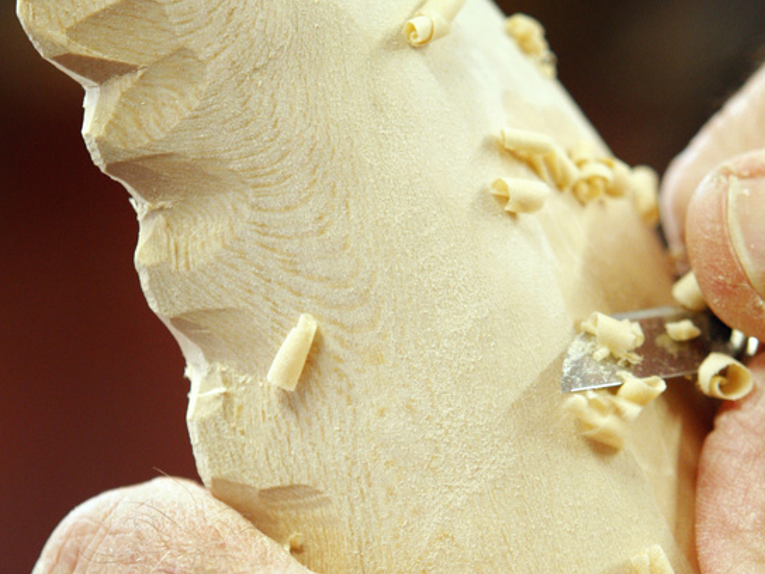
Taking depth into account, what's the distance between the spot at pixel x=281, y=372 and the spot at pixel x=342, y=234?

About 1.7 cm

Compute the depth of the knife blade @ x=653, y=349 in camera coordinates.

About 16.5 cm

What depth does the camera see the wood shaving @ x=293, y=355 at?

About 14.3 cm

What's the depth to the spot at pixel x=281, y=372?

About 14.4 cm

How far back from the lens is the spot at pixel x=342, y=234?

About 14.4 cm

In this picture, how far from the camera is the spot at pixel x=627, y=373?

About 15.8 cm

